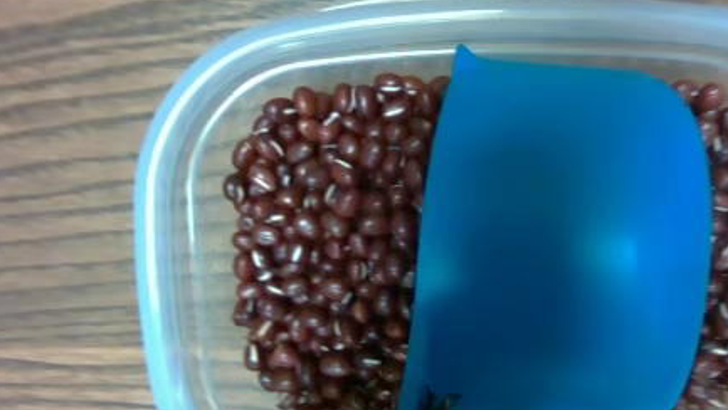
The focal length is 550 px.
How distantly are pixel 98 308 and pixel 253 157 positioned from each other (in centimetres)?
10.1

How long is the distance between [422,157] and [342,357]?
0.06 m

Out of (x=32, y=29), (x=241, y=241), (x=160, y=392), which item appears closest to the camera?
(x=160, y=392)

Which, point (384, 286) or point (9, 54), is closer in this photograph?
point (384, 286)

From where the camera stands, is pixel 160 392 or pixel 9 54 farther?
pixel 9 54

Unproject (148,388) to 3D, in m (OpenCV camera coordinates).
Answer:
(-0.078, 0.068, 0.204)

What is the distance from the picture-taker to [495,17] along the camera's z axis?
17.0 centimetres

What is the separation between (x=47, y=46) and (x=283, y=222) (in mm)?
116

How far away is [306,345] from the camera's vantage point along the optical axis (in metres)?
0.14

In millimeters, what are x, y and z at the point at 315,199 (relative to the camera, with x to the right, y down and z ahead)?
(-12, -1, 142)

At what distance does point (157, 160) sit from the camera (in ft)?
0.39

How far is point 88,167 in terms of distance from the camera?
199mm

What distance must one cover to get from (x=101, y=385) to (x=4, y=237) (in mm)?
63

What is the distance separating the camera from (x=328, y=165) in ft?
0.47

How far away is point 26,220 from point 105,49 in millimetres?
67

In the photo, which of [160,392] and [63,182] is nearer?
[160,392]

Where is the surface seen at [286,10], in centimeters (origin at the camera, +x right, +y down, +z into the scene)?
(-2.5, -6.4, 18.7)

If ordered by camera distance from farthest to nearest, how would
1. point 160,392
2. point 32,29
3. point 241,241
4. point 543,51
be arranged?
point 32,29 > point 543,51 > point 241,241 > point 160,392

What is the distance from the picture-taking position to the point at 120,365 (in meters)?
0.20

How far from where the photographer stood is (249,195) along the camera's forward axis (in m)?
0.15

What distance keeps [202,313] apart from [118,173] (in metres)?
0.06

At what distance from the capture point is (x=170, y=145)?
0.393 ft

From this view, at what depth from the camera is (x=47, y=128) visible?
199mm
